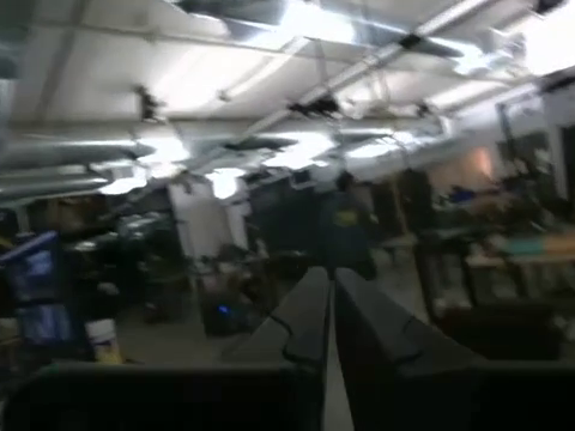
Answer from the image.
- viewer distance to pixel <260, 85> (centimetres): 394.1
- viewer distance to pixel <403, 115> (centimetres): 431.7
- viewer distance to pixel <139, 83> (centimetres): 364.6
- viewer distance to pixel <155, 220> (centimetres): 506.5
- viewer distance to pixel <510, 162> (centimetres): 388.8
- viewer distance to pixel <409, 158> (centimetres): 430.2
